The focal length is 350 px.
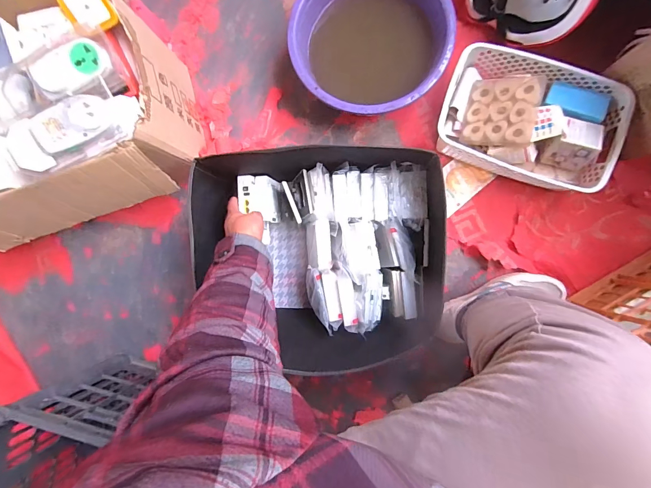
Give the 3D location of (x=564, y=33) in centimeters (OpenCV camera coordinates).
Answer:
(40.7, -35.9, 59.3)

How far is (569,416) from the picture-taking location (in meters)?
0.243

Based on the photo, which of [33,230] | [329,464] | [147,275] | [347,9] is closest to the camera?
[329,464]

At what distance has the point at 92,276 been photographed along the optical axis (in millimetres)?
813

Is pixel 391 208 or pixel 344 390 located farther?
pixel 344 390

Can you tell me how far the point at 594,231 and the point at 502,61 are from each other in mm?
372

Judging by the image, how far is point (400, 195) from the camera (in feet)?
2.030

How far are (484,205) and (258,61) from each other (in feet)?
1.874

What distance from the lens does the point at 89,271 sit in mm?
815

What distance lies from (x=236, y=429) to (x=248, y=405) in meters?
0.019

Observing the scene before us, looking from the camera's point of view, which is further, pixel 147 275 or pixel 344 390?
pixel 147 275

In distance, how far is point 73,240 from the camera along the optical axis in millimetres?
811

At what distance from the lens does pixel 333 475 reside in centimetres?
20.5

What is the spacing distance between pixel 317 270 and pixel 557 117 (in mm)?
493

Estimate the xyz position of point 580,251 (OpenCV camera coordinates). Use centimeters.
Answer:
(49.7, 1.4, 67.8)

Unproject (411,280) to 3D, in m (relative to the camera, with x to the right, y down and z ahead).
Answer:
(0.155, 0.066, 0.628)

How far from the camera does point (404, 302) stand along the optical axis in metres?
0.632

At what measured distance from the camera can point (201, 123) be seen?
2.495 ft

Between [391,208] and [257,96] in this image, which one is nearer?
[391,208]

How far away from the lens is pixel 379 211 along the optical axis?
24.69 inches

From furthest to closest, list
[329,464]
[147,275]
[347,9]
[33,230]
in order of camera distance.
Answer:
[147,275]
[347,9]
[33,230]
[329,464]

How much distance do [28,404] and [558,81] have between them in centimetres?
106.5
